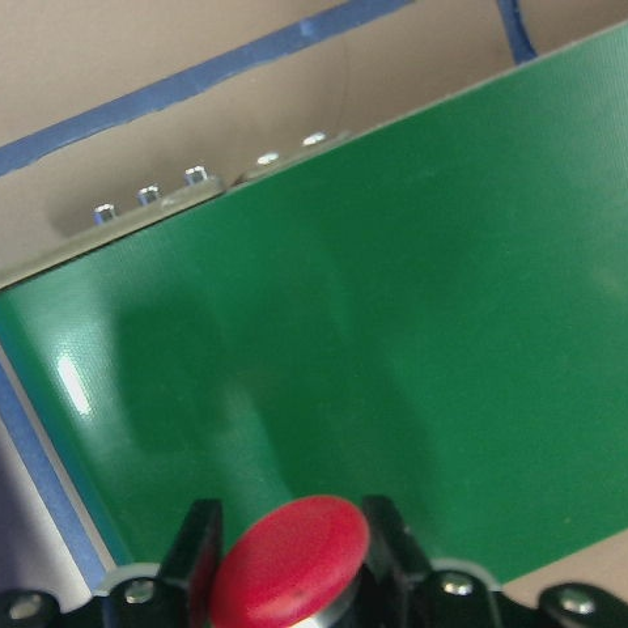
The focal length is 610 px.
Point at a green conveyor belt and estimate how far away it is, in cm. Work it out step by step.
Location: (410, 317)
Endpoints: (316, 157), (492, 570)
Size in pixels = √((492 − 316)² + (570 − 157)²) = 449 px
True size ≈ 14.0 cm
Distance from the camera = focal length × true size / size in pixels = 610 × 14.0 / 449 = 19.0 cm
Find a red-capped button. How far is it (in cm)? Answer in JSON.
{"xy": [298, 556], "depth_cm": 13.4}
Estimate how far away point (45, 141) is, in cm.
23.1
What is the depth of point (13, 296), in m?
0.168
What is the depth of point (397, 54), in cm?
23.5
